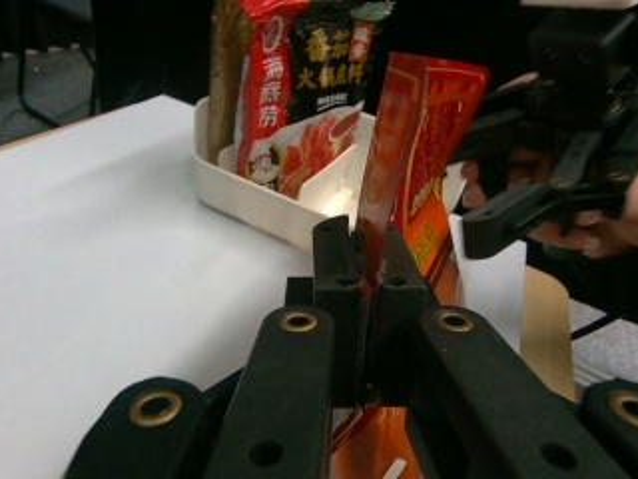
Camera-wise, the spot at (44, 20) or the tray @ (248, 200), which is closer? the tray @ (248, 200)
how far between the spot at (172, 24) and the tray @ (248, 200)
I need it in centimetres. 109.7cm
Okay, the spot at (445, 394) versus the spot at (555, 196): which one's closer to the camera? the spot at (445, 394)
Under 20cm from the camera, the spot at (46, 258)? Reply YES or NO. NO
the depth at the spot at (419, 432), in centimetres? 7.5cm
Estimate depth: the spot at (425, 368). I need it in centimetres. 7.0cm
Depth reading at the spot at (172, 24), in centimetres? 123.3cm
